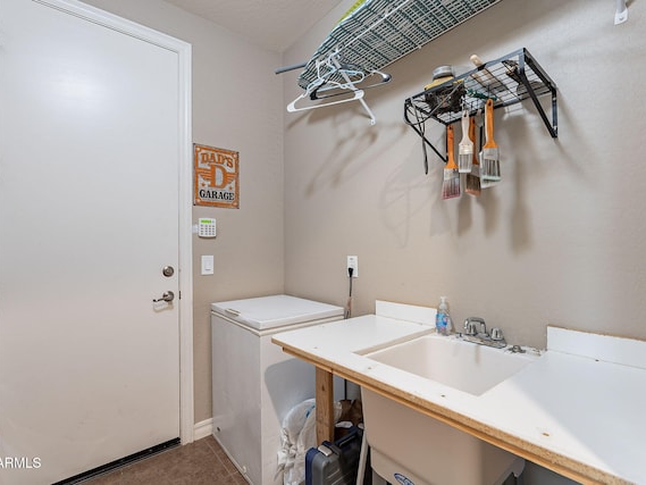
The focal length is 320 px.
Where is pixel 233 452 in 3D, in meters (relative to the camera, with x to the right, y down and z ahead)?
(-0.51, 1.20, 1.81)

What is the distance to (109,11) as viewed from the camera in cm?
181

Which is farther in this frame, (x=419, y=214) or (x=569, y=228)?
(x=419, y=214)

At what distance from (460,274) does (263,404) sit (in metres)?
1.13

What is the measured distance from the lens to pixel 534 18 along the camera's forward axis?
120 centimetres

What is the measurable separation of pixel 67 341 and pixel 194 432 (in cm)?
95

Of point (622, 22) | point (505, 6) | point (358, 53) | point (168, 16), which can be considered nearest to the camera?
point (622, 22)

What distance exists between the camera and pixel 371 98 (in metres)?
1.84

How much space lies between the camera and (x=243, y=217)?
7.64 ft

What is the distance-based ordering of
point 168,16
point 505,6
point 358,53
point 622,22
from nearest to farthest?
point 622,22, point 505,6, point 358,53, point 168,16

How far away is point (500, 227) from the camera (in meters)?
1.30

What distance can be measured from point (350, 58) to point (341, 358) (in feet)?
4.85

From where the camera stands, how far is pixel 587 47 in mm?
1078

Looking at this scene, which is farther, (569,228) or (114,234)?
(114,234)

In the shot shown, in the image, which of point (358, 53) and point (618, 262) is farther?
point (358, 53)

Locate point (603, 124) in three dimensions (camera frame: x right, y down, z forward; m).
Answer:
(0.93, -0.39, 1.05)

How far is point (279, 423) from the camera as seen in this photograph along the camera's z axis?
63.5 inches

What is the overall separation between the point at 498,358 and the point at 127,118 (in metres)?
2.25

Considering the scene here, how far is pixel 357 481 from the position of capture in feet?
4.30

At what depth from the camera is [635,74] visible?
39.1 inches

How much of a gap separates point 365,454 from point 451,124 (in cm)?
147

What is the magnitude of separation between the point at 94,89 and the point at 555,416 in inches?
95.1

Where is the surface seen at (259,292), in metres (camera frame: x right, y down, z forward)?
(-0.48, 0.38, 2.40)
